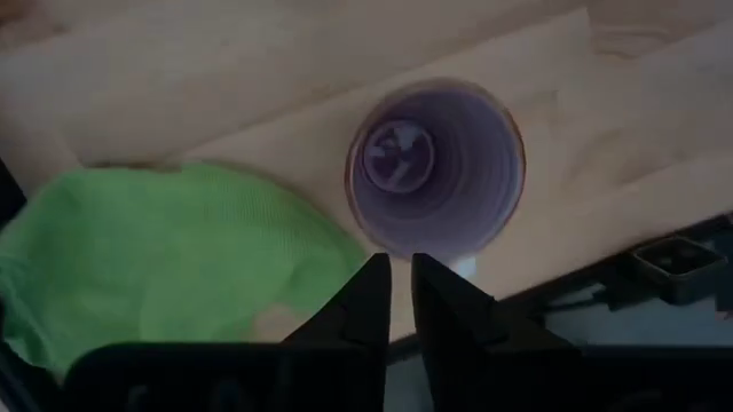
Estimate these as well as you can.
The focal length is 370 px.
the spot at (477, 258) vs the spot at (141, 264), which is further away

spot at (477, 258)

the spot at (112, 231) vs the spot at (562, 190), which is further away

spot at (562, 190)

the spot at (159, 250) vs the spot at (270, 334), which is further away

spot at (270, 334)

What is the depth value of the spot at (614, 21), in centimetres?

26.7

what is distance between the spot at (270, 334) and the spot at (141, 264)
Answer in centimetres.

11.0

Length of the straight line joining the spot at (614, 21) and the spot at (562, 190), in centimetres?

12.8

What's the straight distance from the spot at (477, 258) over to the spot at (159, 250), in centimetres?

23.2

